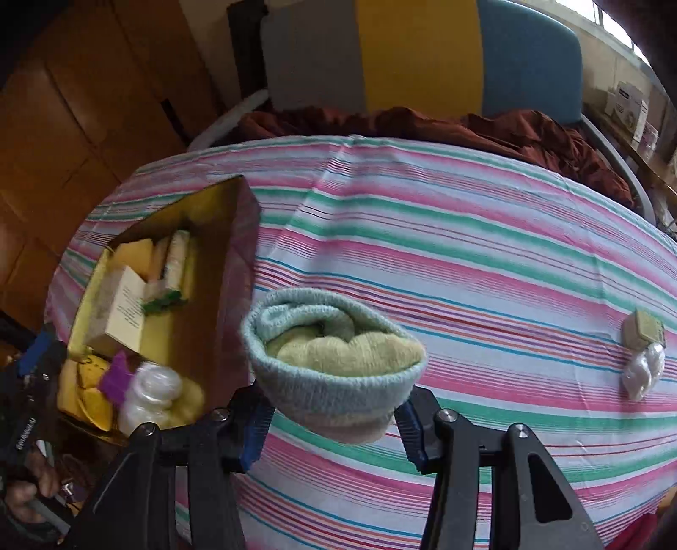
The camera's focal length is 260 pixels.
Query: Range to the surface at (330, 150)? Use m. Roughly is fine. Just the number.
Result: 0.33
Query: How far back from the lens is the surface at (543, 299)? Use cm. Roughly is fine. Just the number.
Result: 18
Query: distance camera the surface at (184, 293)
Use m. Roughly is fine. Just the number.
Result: 0.25
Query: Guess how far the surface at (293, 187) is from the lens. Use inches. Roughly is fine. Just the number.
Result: 12
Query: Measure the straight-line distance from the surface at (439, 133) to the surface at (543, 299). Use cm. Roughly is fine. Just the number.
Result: 28
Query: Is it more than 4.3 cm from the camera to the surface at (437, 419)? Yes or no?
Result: Yes
